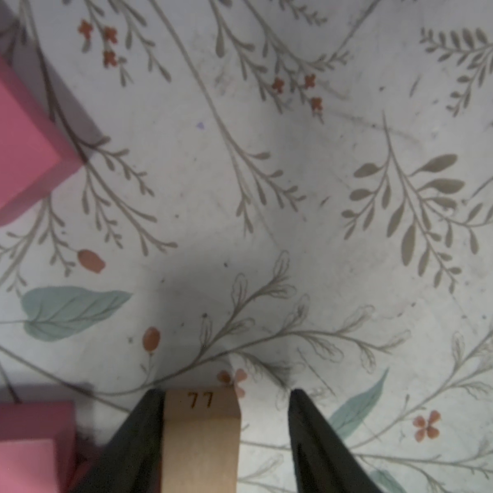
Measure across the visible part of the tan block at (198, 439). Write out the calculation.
Physical size: about 2.4 cm
Edges: (161, 439), (240, 439)
Apparent size = 240 - 161 = 79 px
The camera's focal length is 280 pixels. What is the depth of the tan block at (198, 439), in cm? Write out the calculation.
Distance from the camera = focal length * physical size / apparent size = 280 * 2.4 / 79 = 8.5 cm
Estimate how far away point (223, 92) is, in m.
0.083
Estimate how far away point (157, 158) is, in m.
0.083
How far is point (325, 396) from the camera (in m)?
0.105
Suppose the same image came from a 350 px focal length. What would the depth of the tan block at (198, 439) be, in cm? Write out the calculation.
Distance from the camera = focal length * physical size / apparent size = 350 * 2.4 / 79 = 10.6 cm
